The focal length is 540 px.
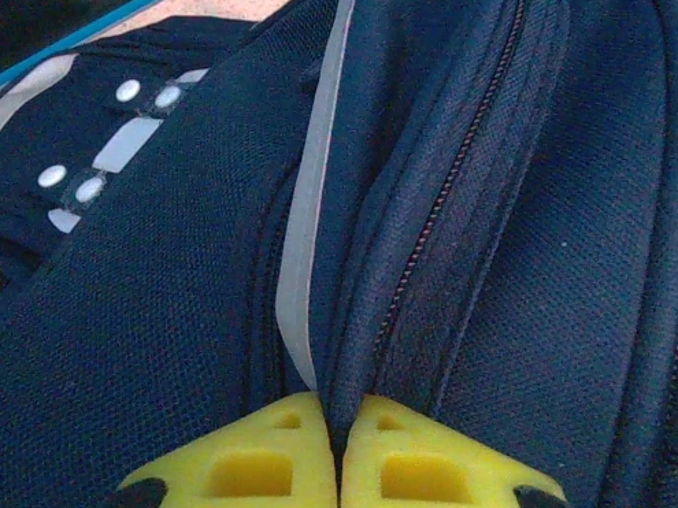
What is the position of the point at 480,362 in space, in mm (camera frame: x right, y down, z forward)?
(25, 19, 94)

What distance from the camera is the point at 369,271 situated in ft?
0.277

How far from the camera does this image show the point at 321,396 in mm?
85

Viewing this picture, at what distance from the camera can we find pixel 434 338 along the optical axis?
94mm

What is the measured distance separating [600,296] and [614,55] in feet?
0.174

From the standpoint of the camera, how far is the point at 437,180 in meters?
0.089

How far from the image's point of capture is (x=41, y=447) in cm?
12.2

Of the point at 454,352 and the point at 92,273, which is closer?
the point at 454,352

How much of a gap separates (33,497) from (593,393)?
117 mm

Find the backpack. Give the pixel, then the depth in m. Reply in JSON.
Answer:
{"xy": [167, 314], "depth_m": 0.129}

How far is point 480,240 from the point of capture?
0.097 m

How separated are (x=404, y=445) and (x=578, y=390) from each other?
0.034 meters

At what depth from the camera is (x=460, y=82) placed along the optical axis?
0.298ft

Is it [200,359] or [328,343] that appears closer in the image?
[328,343]

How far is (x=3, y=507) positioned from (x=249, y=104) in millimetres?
116

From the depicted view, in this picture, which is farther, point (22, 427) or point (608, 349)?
point (22, 427)

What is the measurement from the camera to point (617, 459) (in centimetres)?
8.6

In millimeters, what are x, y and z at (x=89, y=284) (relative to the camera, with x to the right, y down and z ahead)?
(-65, 8, 138)
